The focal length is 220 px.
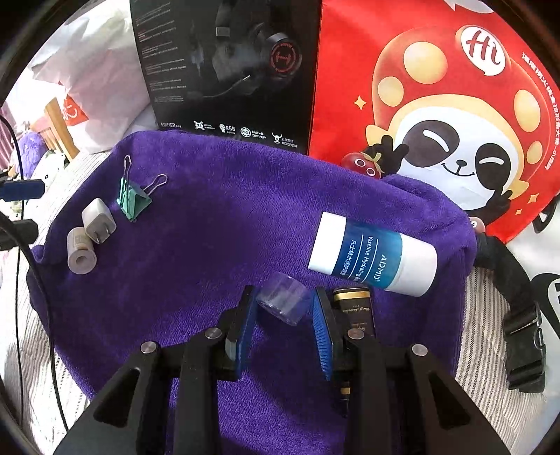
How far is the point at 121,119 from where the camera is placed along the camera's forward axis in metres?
0.193

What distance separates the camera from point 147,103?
0.671ft

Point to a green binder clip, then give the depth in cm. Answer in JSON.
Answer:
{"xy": [132, 201], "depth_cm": 14.8}

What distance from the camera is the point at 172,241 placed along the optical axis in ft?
0.476

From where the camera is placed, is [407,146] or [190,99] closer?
[407,146]

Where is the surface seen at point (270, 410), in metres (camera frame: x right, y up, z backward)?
(-0.008, -0.095, -0.091)

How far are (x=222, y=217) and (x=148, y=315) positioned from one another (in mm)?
89

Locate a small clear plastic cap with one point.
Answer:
[284,303]

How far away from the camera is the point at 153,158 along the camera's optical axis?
17.9 cm

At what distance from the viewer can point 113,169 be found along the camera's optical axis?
166mm

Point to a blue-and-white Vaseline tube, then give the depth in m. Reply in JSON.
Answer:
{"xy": [373, 254], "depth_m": 0.106}

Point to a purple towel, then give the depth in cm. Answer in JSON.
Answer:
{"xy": [217, 224], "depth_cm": 15.2}

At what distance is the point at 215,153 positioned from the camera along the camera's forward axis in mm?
161

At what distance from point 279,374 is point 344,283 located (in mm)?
69

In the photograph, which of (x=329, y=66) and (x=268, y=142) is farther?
(x=268, y=142)

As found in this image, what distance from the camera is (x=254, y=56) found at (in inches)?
4.92

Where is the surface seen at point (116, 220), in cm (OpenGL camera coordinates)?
(-15.7, 1.6, -15.6)

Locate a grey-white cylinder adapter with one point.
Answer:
[81,250]

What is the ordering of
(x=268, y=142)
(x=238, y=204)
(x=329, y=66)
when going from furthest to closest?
1. (x=268, y=142)
2. (x=238, y=204)
3. (x=329, y=66)

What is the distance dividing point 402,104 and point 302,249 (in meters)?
0.118

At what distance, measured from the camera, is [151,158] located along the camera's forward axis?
179mm

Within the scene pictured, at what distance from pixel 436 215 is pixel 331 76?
0.382 ft

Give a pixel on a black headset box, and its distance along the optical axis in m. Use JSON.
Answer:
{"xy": [224, 70], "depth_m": 0.142}
